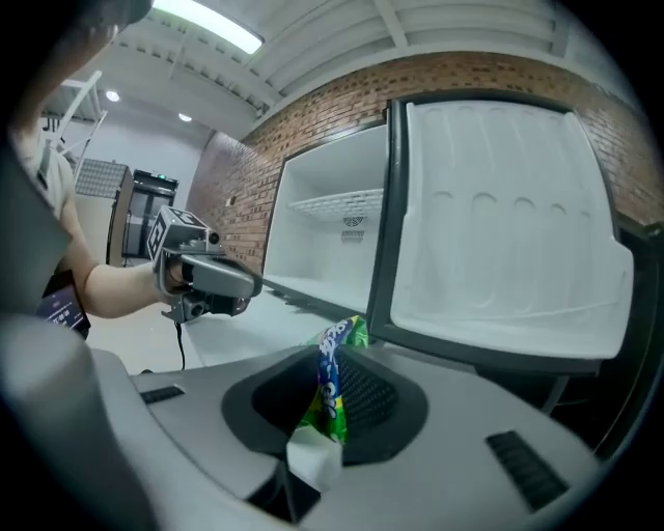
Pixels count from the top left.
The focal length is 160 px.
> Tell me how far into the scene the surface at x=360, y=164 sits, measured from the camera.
41.2 centimeters
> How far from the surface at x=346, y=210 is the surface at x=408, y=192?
28.5 centimeters
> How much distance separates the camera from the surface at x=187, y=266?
15.1 centimeters
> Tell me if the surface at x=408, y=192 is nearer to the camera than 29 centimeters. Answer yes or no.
Yes
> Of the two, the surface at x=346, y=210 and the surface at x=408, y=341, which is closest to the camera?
The surface at x=408, y=341
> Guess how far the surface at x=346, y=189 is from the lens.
55.4 centimeters
